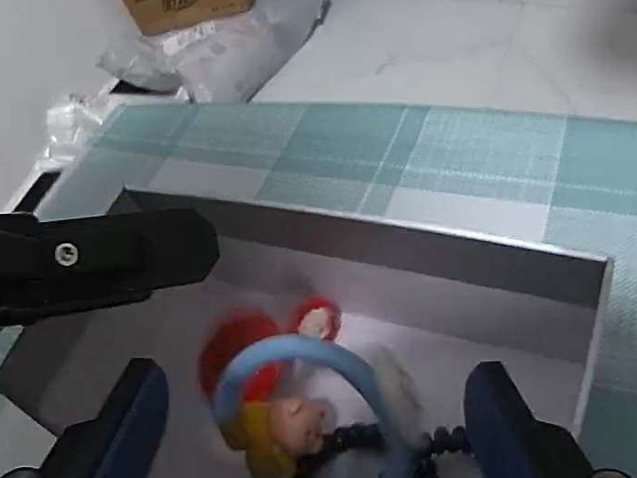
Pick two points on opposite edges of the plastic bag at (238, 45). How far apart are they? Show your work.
Real size ≈ 41.3 cm
Endpoints: (141, 87), (322, 10)
Size in pixels = √((322 − 141)² + (87 − 10)²) = 197 px
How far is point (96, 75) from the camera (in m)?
1.13
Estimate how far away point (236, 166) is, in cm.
30.2
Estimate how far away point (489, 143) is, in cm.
25.5
